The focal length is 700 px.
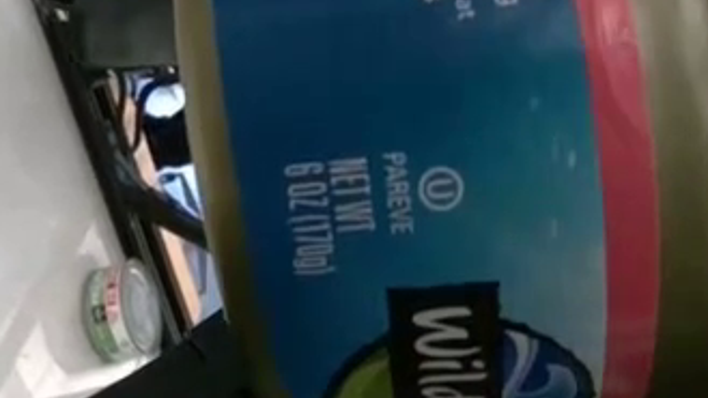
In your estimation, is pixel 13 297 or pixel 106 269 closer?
pixel 13 297

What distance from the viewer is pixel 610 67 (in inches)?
2.29

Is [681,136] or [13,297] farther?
[13,297]

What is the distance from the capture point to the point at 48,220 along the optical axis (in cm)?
57.5

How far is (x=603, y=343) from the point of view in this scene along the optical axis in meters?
0.065

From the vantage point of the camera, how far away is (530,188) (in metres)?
0.060

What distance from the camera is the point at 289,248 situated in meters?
0.063

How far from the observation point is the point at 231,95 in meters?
0.062

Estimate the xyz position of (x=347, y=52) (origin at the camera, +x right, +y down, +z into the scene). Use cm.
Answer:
(0.0, -1.3, 6.0)

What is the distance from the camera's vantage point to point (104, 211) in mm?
690

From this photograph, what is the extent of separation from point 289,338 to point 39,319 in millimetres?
521

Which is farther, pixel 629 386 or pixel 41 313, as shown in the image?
pixel 41 313

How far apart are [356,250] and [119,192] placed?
26.93 inches

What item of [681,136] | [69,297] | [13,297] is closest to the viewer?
[681,136]

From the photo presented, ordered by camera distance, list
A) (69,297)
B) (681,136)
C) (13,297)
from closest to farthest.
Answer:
(681,136) < (13,297) < (69,297)

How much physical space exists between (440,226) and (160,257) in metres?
0.761

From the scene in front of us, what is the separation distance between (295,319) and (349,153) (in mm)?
16

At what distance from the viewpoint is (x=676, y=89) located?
0.192ft

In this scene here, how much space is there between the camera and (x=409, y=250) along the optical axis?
2.46 inches

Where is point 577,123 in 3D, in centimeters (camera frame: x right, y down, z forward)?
(1.9, -0.7, 5.9)

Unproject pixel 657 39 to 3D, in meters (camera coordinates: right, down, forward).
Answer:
(0.026, -0.014, 0.058)

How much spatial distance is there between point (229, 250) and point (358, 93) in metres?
0.018
